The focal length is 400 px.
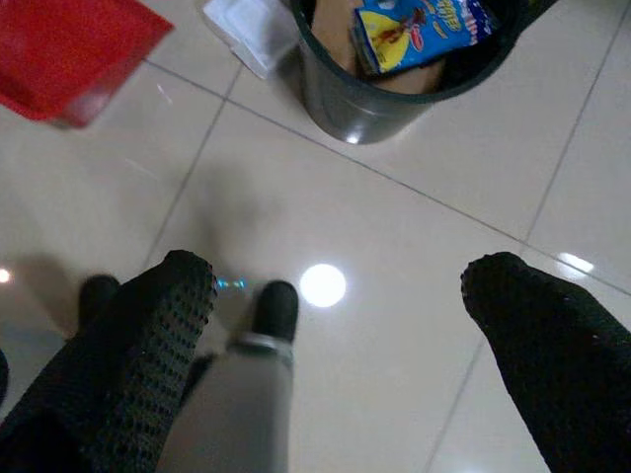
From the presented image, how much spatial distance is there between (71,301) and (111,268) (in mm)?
79

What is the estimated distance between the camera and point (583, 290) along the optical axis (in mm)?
79

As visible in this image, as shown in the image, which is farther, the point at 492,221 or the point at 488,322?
the point at 492,221

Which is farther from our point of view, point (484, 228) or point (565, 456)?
point (484, 228)

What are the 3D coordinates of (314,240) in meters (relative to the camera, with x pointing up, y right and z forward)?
(-0.007, -0.002, 0.625)

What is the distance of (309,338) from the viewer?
62.1 centimetres

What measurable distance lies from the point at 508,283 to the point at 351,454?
2.069ft

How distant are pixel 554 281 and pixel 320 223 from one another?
0.547 m

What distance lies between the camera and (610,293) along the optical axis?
0.662 meters

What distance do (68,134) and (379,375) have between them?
0.607m

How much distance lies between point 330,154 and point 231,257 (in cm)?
22.4

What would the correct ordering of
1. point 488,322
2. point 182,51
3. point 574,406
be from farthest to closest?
point 182,51 → point 488,322 → point 574,406

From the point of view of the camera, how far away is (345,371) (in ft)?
2.044

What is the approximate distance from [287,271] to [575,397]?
1.848 feet

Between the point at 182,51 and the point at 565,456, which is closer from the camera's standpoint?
the point at 565,456

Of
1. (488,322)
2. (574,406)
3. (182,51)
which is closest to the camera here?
(574,406)

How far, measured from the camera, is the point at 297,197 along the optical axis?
24.58 inches

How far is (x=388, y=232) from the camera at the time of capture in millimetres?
632

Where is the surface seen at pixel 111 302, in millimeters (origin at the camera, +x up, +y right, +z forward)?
(-12, -38, 74)

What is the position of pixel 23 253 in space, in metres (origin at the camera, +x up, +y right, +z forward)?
(-0.025, -0.438, 0.588)

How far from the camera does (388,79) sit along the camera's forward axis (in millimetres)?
459

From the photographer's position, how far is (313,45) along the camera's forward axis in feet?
1.274

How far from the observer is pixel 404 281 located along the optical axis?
63.3cm
